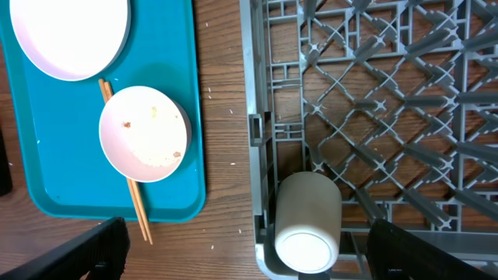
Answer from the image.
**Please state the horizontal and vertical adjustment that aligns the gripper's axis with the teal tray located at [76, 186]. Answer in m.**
left by 0.275, down by 0.165

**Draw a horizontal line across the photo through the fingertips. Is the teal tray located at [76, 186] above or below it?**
above

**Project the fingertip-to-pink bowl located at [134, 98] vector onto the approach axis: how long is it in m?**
0.243

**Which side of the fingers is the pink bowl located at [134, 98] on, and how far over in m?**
left by 0.147

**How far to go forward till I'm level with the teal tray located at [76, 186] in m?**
0.260

